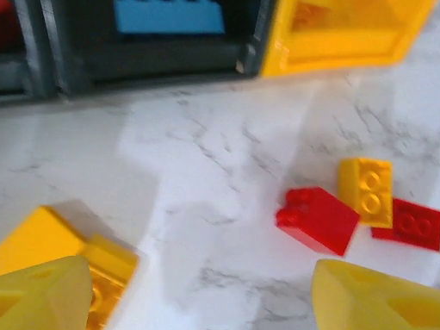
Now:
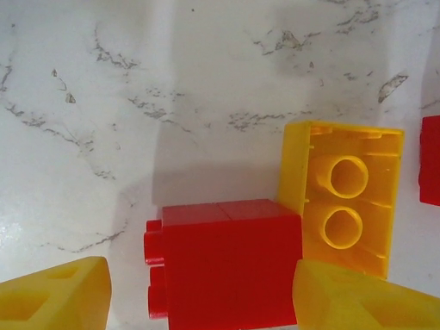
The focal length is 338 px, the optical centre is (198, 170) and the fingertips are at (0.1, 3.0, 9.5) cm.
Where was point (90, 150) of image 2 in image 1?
[230, 175]
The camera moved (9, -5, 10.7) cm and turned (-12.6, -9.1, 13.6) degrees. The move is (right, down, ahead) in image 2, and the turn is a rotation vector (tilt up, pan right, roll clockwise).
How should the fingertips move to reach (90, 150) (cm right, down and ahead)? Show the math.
Match in image 1: (230, 175)
Lens distortion: small
With the camera's turn undone = (230, 175) rotated by (12.6, 9.1, -13.6) degrees = (278, 84)
Disparity in x = 278 - 90 = 188 px
Pixels from centre = 278 - 198 = 80 px
Depth = (focal length * move right - pixels from centre * move ahead) / disparity = (338 * 9 - 80 * 10.7) / 188 = (3042 - 856) / 188 = 2186 / 188 = 11.6 cm
Right of the camera = (x - centre x) * depth / focal length = (90 - 198) * 11.6 / 338 = -3.7 cm
Down from the camera = (y - centre y) * depth / focal length = (150 - 170) * 11.6 / 338 = -0.7 cm
Offset = (right, down, depth) - fingertips = (-3.7, -0.7, 11.6) - (0.1, 3.0, 9.5) = (-3.8, -3.7, 2.1) cm
Would the fingertips close on that exact spot? no
